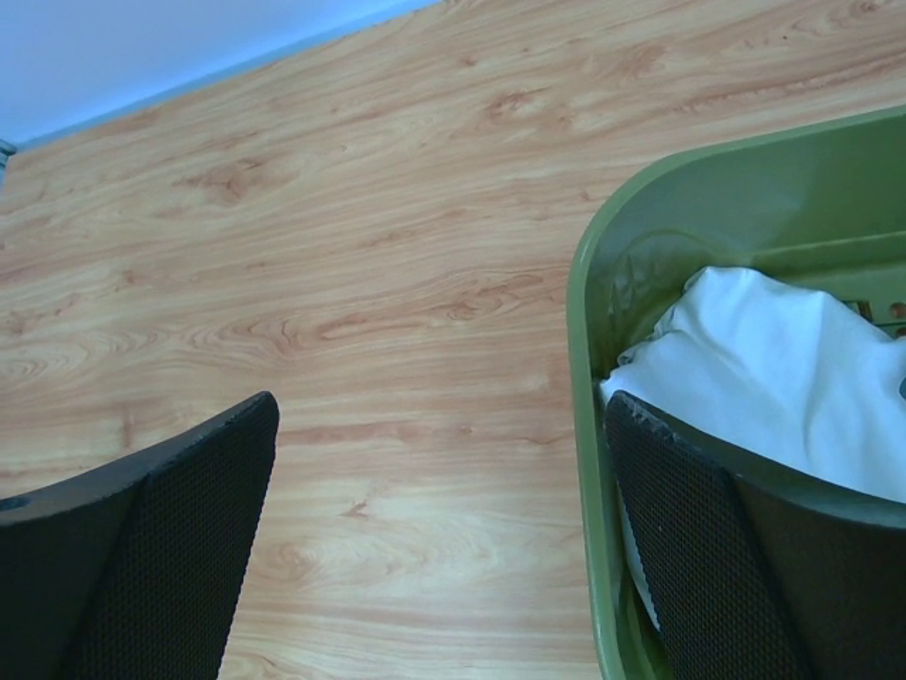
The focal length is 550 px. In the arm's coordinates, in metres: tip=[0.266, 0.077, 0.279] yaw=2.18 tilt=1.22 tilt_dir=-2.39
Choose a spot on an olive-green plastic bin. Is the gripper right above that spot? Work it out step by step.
Olive-green plastic bin: pixel (803, 206)
Going straight down, the gripper lands at: (585, 480)
Error right in the image ≈ 0.141 m
Error up in the image ≈ 0.134 m
Image right, in the arm's axes = (cos(yaw), sin(yaw)) = (cos(2.18), sin(2.18)) = (-0.572, 0.820)
Image up, in the arm's axes = (-sin(yaw), cos(yaw)) = (-0.820, -0.572)
Move = error right * image right + error up * image up = 0.141 * (-0.572, 0.820) + 0.134 * (-0.820, -0.572) = (-0.191, 0.039) m
Goal = tip + move = (0.266, 0.077) + (-0.191, 0.039) = (0.075, 0.116) m
Distance to move = sqrt((-0.191)^2 + 0.039^2) = 0.195 m
Lined up (within 0.02 m)? 0.195 >= 0.02, so no
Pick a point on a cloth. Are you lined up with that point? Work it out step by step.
Cloth: pixel (759, 360)
Going straight down, the gripper lands at: (585, 480)
Error right in the image ≈ 0.111 m
Error up in the image ≈ 0.058 m
Image right, in the arm's axes = (cos(yaw), sin(yaw)) = (cos(2.18), sin(2.18)) = (-0.572, 0.820)
Image up, in the arm's axes = (-sin(yaw), cos(yaw)) = (-0.820, -0.572)
Move = error right * image right + error up * image up = 0.111 * (-0.572, 0.820) + 0.058 * (-0.820, -0.572) = (-0.111, 0.058) m
Goal = tip + move = (0.266, 0.077) + (-0.111, 0.058) = (0.155, 0.135) m
Distance to move = sqrt((-0.111)^2 + 0.058^2) = 0.125 m
Lined up (within 0.02 m)? 0.125 >= 0.02, so no
